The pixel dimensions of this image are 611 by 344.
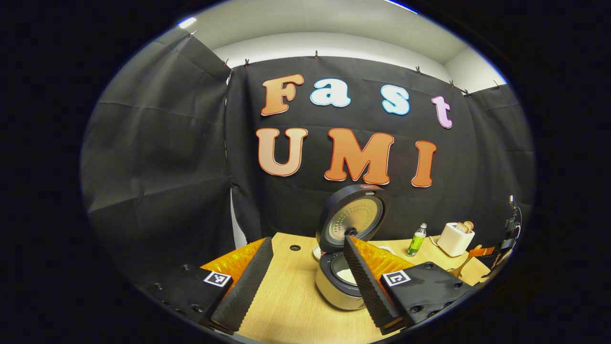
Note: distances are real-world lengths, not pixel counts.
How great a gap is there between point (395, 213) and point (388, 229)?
0.13 m

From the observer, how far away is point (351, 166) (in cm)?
81.3

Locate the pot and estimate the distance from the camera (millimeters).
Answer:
(344, 275), 427 millimeters

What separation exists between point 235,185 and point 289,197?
41.4 centimetres

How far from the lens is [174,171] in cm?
53.3

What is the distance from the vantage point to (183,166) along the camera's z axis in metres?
0.59

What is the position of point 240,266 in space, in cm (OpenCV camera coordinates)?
(-4.7, 7.6, 8.4)

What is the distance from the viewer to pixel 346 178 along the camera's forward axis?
0.83 m

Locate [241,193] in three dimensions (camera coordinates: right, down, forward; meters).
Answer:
(-0.464, 0.161, 1.032)

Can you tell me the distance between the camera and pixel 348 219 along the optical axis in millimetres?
424

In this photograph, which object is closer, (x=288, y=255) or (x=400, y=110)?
(x=288, y=255)

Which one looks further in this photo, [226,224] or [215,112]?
[226,224]

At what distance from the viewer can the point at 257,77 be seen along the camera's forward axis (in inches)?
34.56

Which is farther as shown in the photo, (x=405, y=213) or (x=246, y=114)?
(x=246, y=114)

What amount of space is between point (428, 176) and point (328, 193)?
0.67 metres

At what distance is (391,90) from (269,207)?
1219mm

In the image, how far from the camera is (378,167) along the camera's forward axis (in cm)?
78.6

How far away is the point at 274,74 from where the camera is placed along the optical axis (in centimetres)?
85.8
